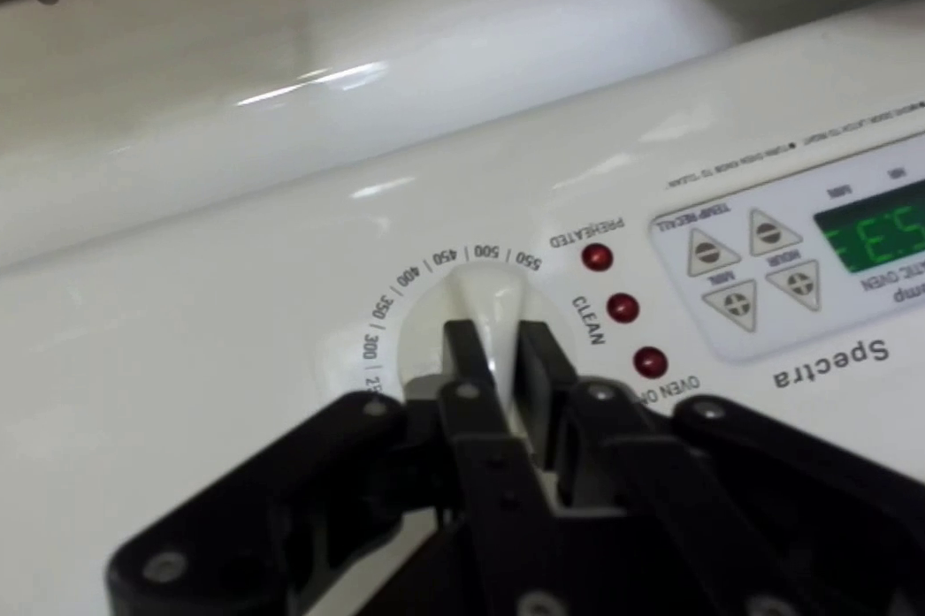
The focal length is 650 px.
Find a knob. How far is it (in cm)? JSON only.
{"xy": [488, 294], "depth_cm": 19.1}
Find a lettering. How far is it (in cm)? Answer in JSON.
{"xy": [865, 352], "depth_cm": 18.6}
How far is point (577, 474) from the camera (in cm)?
12.4
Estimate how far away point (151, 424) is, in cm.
19.3
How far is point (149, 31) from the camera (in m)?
0.308
